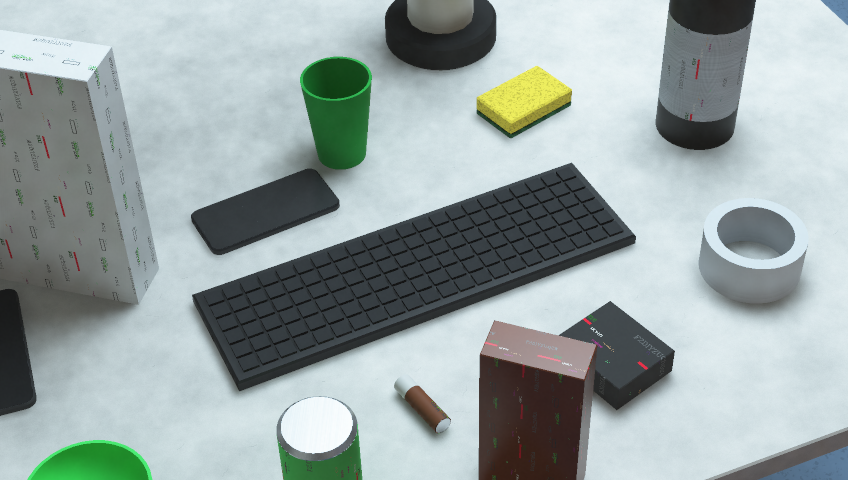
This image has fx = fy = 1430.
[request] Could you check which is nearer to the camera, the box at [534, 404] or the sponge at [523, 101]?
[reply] The box
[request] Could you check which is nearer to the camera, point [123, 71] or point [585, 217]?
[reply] Point [585, 217]
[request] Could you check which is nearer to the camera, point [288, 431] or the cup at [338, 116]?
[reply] Point [288, 431]
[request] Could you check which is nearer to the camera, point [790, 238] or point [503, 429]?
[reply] Point [503, 429]
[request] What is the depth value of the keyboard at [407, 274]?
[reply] 1.42 m
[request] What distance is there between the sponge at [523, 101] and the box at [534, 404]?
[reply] 0.53 m
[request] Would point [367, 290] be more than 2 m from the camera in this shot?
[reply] No
